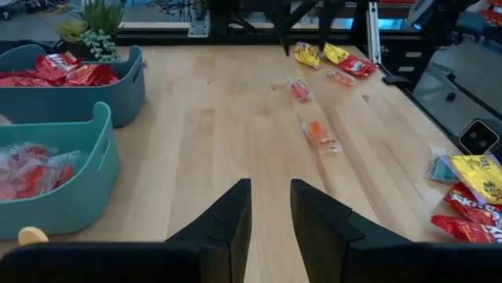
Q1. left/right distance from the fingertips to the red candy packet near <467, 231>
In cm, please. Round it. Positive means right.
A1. +20

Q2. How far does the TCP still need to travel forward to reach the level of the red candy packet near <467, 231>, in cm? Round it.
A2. 11

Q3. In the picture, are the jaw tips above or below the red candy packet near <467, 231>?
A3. above

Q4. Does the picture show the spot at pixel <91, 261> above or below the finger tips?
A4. below

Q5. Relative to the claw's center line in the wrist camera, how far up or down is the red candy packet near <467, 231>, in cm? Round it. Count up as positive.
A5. -11

